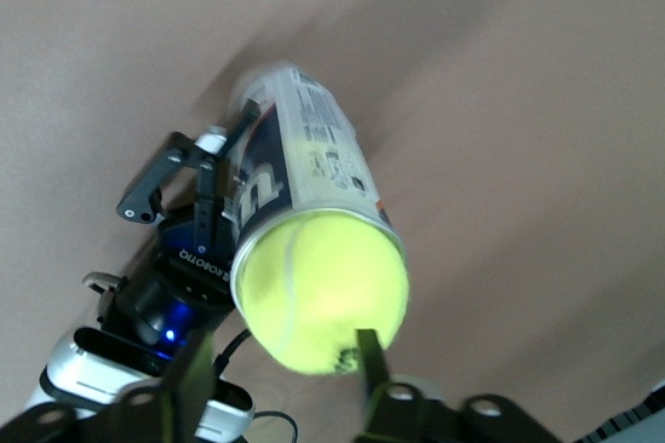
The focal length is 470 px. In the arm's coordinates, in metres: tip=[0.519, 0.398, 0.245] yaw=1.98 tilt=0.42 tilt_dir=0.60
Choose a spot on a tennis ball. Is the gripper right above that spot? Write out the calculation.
Tennis ball: pixel (321, 295)
Where the gripper would land: (281, 319)
Gap right in the image: about 0.016 m
Gap up in the image: about 0.008 m
Image right, in the arm's axes = (cos(yaw), sin(yaw)) = (cos(1.98), sin(1.98)) = (-0.398, 0.917)
Image up, in the arm's axes = (-sin(yaw), cos(yaw)) = (-0.917, -0.398)
Move = gap right * image right + gap up * image up = 0.016 * (-0.398, 0.917) + 0.008 * (-0.917, -0.398) = (-0.014, 0.011) m
New position = tip + move = (0.519, 0.398) + (-0.014, 0.011) = (0.505, 0.409) m
Length of the move = sqrt((-0.014)^2 + 0.011^2) = 0.018 m
Lined up (within 0.02 m)? 0.018 < 0.02, so yes
